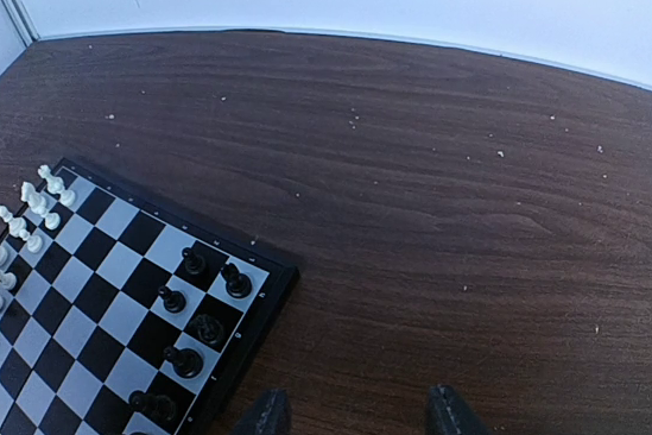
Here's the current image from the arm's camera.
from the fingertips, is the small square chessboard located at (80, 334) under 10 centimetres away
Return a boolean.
false
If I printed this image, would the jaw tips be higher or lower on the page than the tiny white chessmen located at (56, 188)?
lower
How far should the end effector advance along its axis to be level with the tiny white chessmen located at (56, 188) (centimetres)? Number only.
22.3
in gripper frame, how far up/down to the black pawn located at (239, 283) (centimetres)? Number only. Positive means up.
-6.9
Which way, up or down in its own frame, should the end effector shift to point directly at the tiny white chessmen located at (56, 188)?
down
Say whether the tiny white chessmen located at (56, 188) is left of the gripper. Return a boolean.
true
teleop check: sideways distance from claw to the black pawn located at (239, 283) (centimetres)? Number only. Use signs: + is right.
-7.6
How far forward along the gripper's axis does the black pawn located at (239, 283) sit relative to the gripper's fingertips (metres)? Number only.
0.146
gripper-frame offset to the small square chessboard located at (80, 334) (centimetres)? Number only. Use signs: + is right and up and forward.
(-19.9, -10.1, 11.0)
